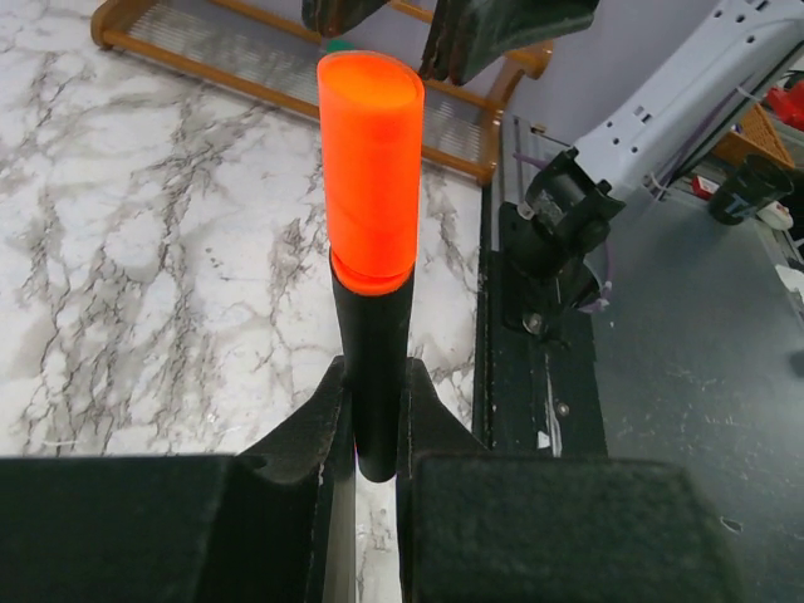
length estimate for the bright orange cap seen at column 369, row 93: 41 mm
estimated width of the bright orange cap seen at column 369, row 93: 15 mm
